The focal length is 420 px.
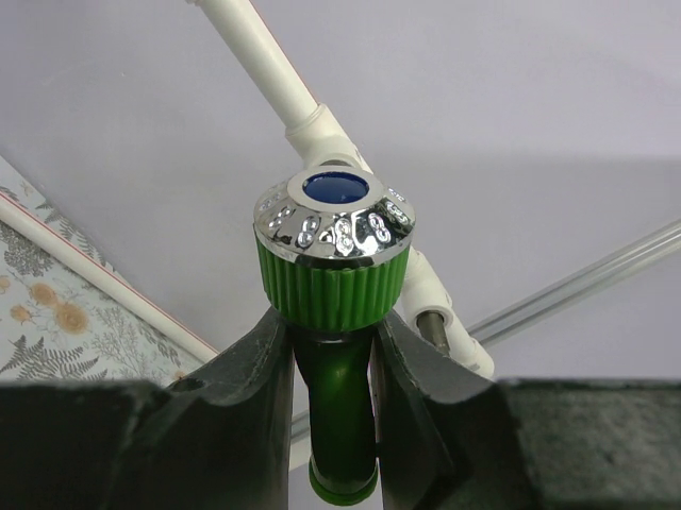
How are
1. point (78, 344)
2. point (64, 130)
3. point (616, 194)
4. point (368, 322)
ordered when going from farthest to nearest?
point (616, 194) > point (64, 130) > point (78, 344) > point (368, 322)

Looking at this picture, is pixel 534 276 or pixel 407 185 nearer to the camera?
pixel 407 185

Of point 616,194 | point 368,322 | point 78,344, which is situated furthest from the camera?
point 616,194

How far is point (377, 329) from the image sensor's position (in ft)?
0.371

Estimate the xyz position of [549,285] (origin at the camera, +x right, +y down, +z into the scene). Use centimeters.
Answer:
(32.1, 4.4, 63.0)

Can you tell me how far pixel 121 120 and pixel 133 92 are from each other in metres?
0.039

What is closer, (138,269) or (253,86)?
(253,86)

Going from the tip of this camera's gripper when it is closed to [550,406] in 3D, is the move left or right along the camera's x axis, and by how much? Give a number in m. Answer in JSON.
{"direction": "right", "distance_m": 0.019}

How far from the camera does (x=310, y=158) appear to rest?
25.4cm

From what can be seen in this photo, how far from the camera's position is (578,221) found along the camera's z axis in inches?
23.11

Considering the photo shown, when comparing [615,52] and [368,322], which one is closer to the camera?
[368,322]

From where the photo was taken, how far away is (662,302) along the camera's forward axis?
62.3 centimetres

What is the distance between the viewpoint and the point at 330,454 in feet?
0.400

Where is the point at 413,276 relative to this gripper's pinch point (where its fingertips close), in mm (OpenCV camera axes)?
(59, -2, 167)

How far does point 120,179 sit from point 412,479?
0.586m

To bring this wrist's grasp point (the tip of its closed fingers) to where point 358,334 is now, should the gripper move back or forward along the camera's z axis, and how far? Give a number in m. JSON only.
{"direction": "back", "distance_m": 0.035}

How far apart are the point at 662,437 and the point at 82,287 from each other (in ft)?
1.996

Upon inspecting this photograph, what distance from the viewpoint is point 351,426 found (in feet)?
0.395

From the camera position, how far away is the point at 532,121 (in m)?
0.528

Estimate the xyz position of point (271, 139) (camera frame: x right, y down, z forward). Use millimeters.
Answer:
(-87, -151, 539)

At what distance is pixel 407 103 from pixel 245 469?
0.516 m

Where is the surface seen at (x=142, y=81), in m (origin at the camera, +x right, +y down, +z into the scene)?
(-0.240, -0.214, 0.504)

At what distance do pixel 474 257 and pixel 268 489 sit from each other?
57.2 centimetres

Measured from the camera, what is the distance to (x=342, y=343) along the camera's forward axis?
0.371 feet

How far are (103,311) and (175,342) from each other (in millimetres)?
119

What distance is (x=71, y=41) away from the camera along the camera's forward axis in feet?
1.584

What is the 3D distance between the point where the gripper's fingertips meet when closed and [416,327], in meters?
0.180
